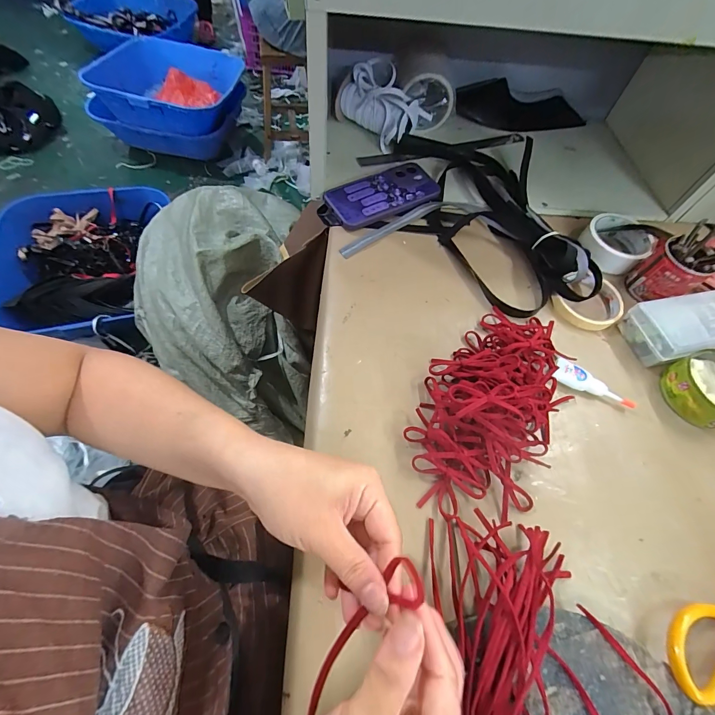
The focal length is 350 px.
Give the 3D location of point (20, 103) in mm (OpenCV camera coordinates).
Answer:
(-1265, -954, 1300)

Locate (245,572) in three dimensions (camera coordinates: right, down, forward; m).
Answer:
(-0.105, 0.200, 0.324)

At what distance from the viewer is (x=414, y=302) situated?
1.451ft

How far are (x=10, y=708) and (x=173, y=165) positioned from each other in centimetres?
182.5

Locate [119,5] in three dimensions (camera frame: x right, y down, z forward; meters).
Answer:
(-1.102, -1.627, 1.602)

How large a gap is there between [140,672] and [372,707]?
15.6cm

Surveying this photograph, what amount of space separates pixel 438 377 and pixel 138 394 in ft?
0.938

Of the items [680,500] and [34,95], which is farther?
[34,95]

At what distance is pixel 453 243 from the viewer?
1.632 ft

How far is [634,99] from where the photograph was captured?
610mm

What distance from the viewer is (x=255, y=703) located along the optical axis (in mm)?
318

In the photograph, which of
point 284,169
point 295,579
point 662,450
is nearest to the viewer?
point 295,579

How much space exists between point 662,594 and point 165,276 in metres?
0.949

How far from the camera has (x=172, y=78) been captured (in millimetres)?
1342

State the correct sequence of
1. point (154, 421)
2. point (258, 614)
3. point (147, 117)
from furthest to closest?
point (147, 117) → point (258, 614) → point (154, 421)

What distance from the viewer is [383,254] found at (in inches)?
18.64

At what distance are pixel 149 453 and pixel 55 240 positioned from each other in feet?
4.035

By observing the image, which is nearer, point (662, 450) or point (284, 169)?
point (662, 450)

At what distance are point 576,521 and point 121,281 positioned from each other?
1271mm

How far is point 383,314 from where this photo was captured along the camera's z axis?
43.3cm

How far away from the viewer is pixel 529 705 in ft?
0.844

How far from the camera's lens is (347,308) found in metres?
0.429

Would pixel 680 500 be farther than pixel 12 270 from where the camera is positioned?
No
